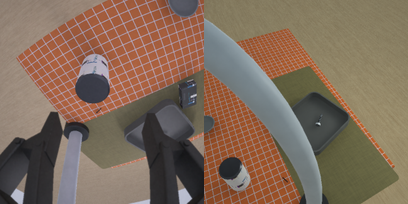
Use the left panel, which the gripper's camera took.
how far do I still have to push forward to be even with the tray 25.9 centimetres.
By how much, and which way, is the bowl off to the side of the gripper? Right 19.3 centimetres.
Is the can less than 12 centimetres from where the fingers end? No.
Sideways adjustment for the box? Right 25.4 centimetres.
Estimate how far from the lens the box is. 39.5 centimetres.
